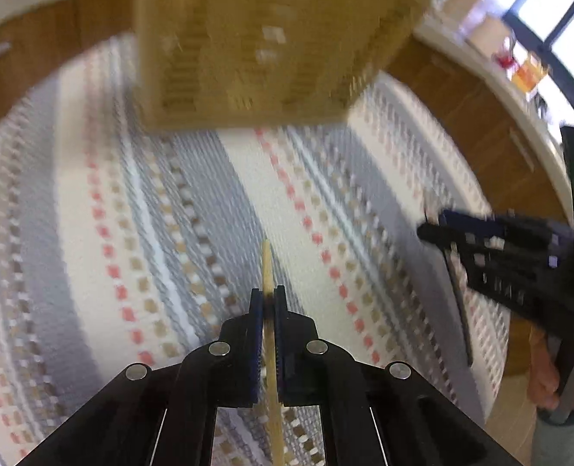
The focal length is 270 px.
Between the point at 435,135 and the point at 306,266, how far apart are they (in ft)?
0.893

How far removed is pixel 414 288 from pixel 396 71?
575 millimetres

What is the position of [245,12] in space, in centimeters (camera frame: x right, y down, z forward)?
(-1.9, -11.2, 10.0)

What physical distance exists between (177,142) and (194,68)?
0.187 ft

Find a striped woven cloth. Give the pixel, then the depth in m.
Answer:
[105,221], 0.131 m

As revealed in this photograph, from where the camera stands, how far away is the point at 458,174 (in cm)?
28.2

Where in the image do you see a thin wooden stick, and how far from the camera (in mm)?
(267, 265), 145 mm

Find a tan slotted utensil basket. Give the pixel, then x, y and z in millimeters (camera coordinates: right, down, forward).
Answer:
(261, 36), at (-12, -109, 117)

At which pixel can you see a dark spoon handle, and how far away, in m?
(460, 304), 0.203 m

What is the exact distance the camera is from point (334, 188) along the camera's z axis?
197 millimetres

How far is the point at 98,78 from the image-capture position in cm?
16.3

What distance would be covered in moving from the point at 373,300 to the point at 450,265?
0.104 m

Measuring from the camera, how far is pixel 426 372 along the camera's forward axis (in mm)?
165

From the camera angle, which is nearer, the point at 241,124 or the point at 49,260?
the point at 49,260

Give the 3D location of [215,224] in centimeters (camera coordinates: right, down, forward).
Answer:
(-4.3, -0.5, 15.5)

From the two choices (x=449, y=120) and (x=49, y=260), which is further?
(x=449, y=120)

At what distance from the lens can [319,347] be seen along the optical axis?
0.260 feet

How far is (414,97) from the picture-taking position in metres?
0.317

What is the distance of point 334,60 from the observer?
15.1 cm

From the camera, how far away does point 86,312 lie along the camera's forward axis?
0.109 meters

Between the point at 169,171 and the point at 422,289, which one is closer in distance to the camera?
the point at 169,171
